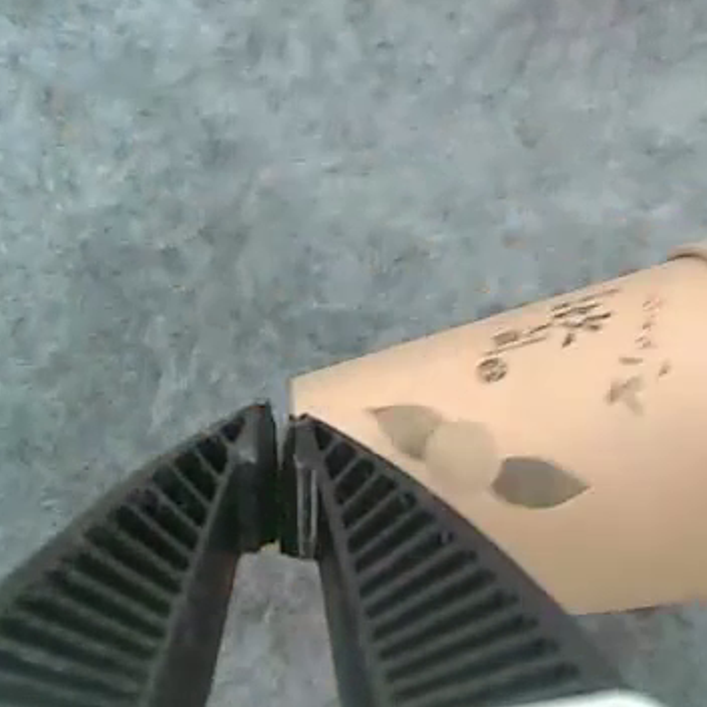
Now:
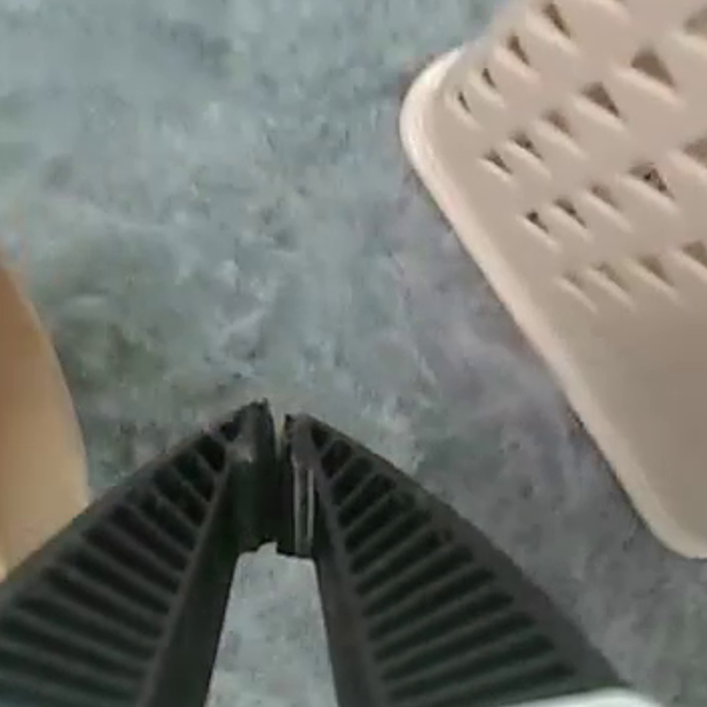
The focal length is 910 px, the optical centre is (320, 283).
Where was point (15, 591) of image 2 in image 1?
on the gripper
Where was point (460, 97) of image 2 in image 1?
out of view
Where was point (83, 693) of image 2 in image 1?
on the gripper
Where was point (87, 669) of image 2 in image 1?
on the gripper
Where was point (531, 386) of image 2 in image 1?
out of view
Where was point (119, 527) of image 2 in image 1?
on the gripper
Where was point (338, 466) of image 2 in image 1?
on the gripper
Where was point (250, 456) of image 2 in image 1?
on the gripper
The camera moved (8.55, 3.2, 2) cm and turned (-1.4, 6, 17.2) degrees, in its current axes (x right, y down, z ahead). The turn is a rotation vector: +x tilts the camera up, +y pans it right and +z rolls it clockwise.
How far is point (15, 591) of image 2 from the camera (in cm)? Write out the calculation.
Match in image 1: it moves with the camera, so can't triangulate
Depth by eye: about 9.2 cm
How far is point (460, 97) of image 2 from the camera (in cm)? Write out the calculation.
Match in image 1: out of view, so can't triangulate
Depth by eye: about 18.8 cm
